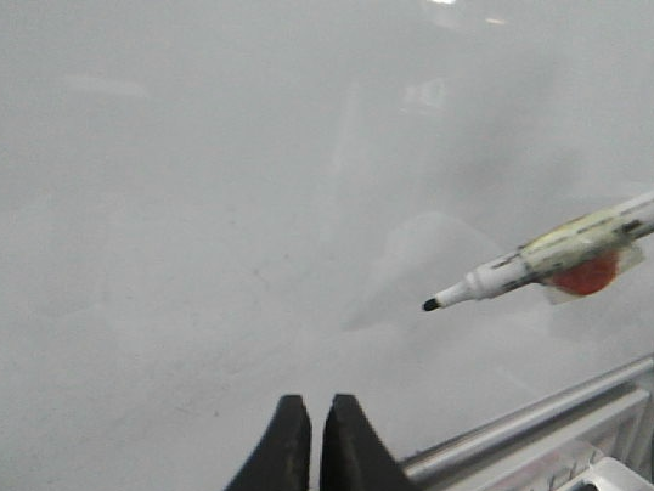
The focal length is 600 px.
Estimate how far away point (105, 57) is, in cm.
16.8
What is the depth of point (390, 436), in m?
0.336
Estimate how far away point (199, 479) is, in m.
0.250
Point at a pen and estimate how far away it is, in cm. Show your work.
Location: (580, 240)
Edge pixels: (560, 225), (577, 265)
Apparent size = sqrt((577 - 560)^2 + (265 - 225)^2) = 43 px
Actual size: about 1.7 cm
Depth = focal length * actual size / apparent size = 600 * 1.7 / 43 = 23.7 cm
